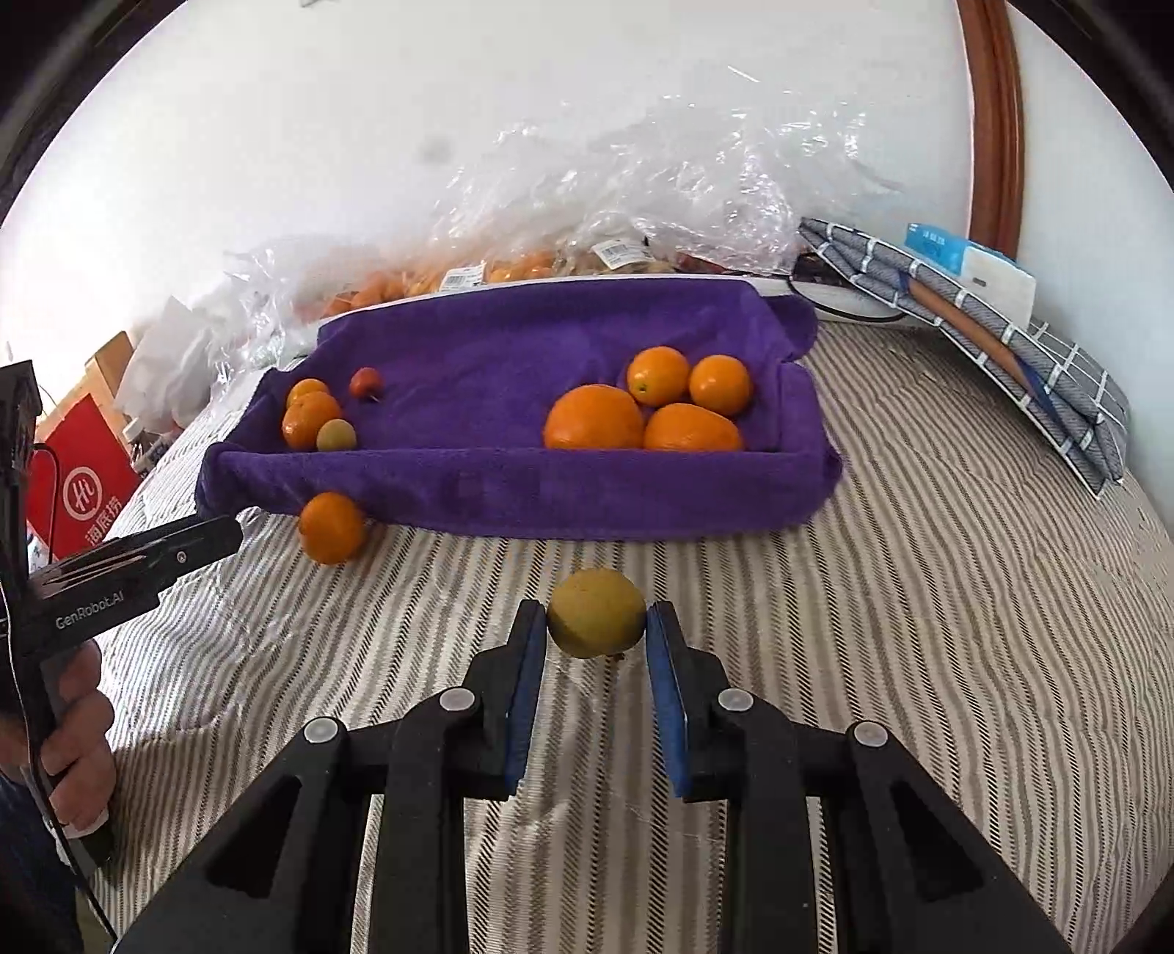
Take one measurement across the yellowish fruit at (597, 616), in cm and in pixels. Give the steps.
Actual span ≈ 2.4 cm
Edges: (592, 567), (601, 656)
Apparent span = √((601 - 592)² + (656 - 567)²) = 89 px
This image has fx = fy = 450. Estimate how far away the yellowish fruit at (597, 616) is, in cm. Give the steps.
Distance from the camera = focal length · actual span / apparent span = 450 · 2.4 / 89 = 12.1 cm
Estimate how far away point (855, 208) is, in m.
0.249
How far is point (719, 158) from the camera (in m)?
0.301
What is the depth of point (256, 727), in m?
0.124
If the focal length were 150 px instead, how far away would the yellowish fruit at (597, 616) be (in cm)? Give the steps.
Distance from the camera = focal length · actual span / apparent span = 150 · 2.4 / 89 = 4.0 cm
